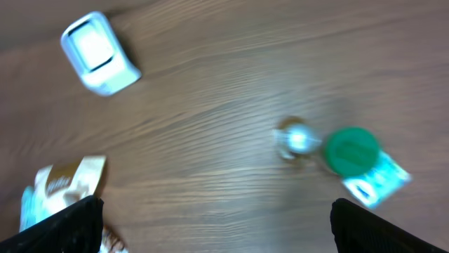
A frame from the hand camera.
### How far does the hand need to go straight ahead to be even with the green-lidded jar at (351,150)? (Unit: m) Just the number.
0.176

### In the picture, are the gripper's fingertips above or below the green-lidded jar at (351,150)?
below

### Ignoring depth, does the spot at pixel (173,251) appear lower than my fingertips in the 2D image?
yes

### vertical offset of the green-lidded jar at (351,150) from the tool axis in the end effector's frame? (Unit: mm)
76 down

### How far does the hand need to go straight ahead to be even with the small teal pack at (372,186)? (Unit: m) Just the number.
0.188

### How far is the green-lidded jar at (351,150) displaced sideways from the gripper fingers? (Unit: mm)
162 right

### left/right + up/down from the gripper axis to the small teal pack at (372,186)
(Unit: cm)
21.3 right / 14.2 down

